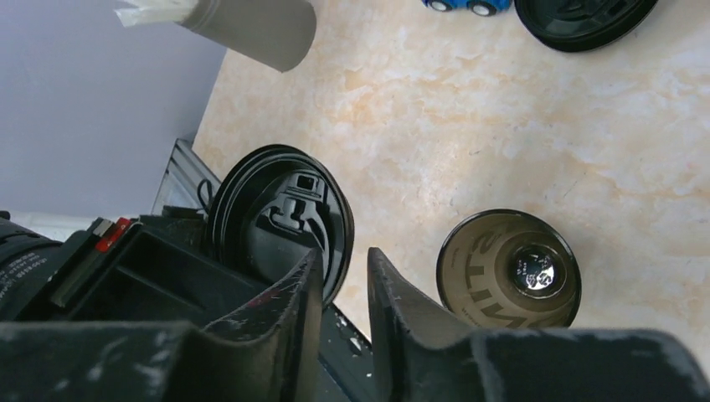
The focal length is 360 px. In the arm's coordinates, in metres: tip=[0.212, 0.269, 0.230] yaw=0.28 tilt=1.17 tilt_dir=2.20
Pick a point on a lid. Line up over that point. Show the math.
Lid: pixel (575, 25)
Spot straight below the gripper: (490, 261)
Offset right in the picture ≈ 0.076 m
Offset up in the picture ≈ 0.169 m
Picture right, in the arm's axes = (cos(yaw), sin(yaw)) = (cos(0.28), sin(0.28)) = (0.961, 0.276)
Picture up, in the arm's axes = (-sin(yaw), cos(yaw)) = (-0.276, 0.961)
Move = offset right · picture right + offset up · picture up = 0.076 · (0.961, 0.276) + 0.169 · (-0.276, 0.961) = (0.026, 0.183) m
Target = tip + move = (0.212, 0.269) + (0.026, 0.183) = (0.238, 0.452) m
Distance to move = √(0.026² + 0.183²) = 0.185 m
Lined up to begin with (within 0.02 m)? 0.185 ≥ 0.02, so no
